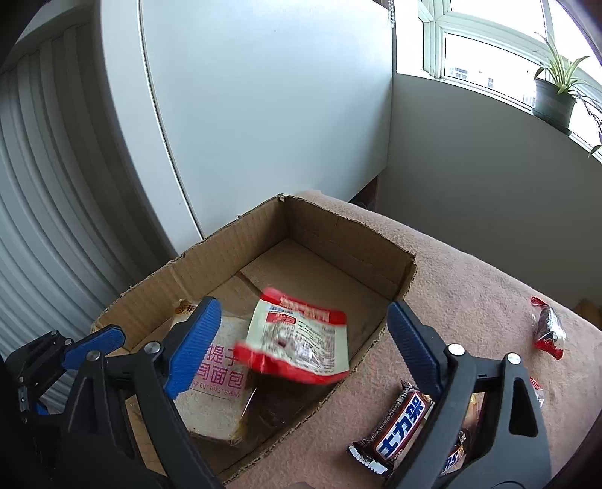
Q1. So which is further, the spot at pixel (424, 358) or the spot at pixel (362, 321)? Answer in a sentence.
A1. Of the spot at pixel (424, 358) and the spot at pixel (362, 321), the more distant from the viewpoint is the spot at pixel (362, 321).

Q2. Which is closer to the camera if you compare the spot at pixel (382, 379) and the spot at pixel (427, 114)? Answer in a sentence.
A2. When the spot at pixel (382, 379) and the spot at pixel (427, 114) are compared by distance to the camera, the closer is the spot at pixel (382, 379).

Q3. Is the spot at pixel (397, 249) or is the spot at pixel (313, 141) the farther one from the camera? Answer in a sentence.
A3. Of the spot at pixel (397, 249) and the spot at pixel (313, 141), the one with the larger depth is the spot at pixel (313, 141).

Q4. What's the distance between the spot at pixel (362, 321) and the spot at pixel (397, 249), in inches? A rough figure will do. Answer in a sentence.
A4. The vector from the spot at pixel (362, 321) to the spot at pixel (397, 249) has a length of 3 inches.

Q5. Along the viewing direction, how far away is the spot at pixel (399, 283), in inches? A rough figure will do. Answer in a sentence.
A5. The range from the camera to the spot at pixel (399, 283) is 8 inches.

